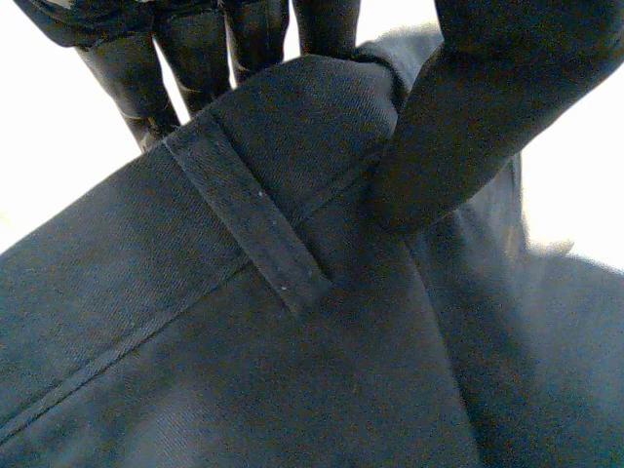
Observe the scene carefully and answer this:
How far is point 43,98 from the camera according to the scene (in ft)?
1.47

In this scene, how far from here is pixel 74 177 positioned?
45.5 centimetres

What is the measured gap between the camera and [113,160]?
459 mm

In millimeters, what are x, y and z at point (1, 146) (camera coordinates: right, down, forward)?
(-365, -106, 444)

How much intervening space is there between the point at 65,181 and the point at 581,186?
675 mm

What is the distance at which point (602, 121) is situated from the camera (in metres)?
0.53

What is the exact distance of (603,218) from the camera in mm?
536

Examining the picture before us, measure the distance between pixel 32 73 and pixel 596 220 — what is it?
75.3cm

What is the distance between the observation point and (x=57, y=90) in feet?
1.48

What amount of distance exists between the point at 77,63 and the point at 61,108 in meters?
0.06

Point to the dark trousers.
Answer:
(245, 323)

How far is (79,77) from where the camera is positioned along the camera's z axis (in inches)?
17.79

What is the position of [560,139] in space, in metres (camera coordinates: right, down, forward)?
(0.342, -0.135, 0.525)

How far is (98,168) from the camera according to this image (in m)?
0.46
